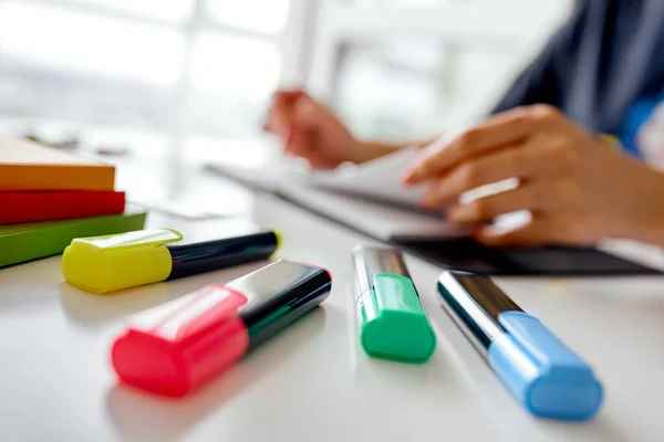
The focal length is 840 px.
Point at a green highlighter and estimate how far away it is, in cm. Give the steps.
Pixel: (390, 307)
Opposite edges: (365, 245), (410, 361)
Size in pixels = √((410 - 365)² + (361 - 245)²) = 124 px
Actual size ≈ 5.1 cm
Depth = focal length · actual size / size in pixels = 840 · 5.1 / 124 = 34.5 cm
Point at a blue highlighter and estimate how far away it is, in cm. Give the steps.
Pixel: (520, 349)
Opposite edges: (442, 274), (592, 417)
Size in pixels = √((592 - 442)² + (417 - 274)²) = 207 px
Actual size ≈ 8.2 cm
Depth = focal length · actual size / size in pixels = 840 · 8.2 / 207 = 33.3 cm
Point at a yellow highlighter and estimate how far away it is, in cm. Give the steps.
Pixel: (157, 256)
Opposite edges: (62, 267), (279, 243)
Size in pixels = √((279 - 62)² + (267 - 243)²) = 218 px
Actual size ≈ 9.7 cm
Depth = focal length · actual size / size in pixels = 840 · 9.7 / 218 = 37.4 cm
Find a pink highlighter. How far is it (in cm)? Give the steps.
Pixel: (215, 326)
Opposite edges: (117, 375), (328, 273)
Size in pixels = √((328 - 117)² + (375 - 273)²) = 234 px
Actual size ≈ 8.5 cm
Depth = focal length · actual size / size in pixels = 840 · 8.5 / 234 = 30.5 cm
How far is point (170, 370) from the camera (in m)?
0.290
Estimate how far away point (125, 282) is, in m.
0.368
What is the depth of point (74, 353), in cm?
31.2
